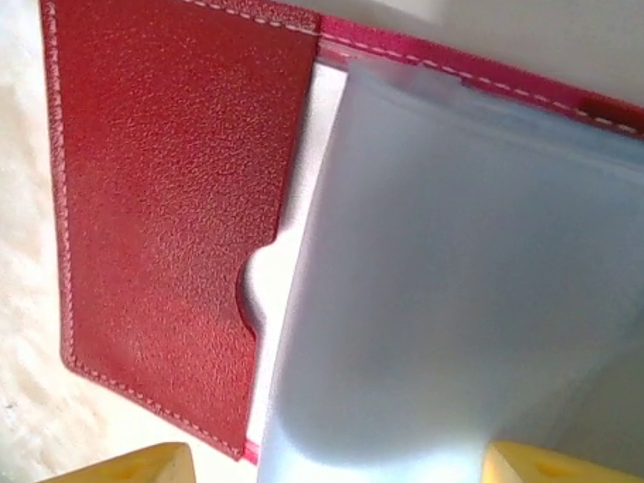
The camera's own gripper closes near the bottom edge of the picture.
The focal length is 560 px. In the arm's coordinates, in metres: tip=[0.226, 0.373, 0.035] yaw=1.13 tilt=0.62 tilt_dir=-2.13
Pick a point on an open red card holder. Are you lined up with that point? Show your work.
Open red card holder: at (167, 170)
Going straight down, the gripper lands at: (366, 439)
Offset right in the image: about -0.053 m
Offset up in the image: about 0.041 m
Image right, in the arm's axes = (cos(yaw), sin(yaw)) = (cos(1.13), sin(1.13)) = (0.427, 0.904)
Image up, in the arm's axes = (-sin(yaw), cos(yaw)) = (-0.904, 0.427)
Move = offset right * image right + offset up * image up = -0.053 * (0.427, 0.904) + 0.041 * (-0.904, 0.427) = (-0.060, -0.030) m
Goal = tip + move = (0.226, 0.373) + (-0.060, -0.030) = (0.166, 0.343) m
Length of the move = sqrt((-0.060)^2 + (-0.030)^2) = 0.067 m
Lined up (within 0.02 m)? 0.067 >= 0.02, so no
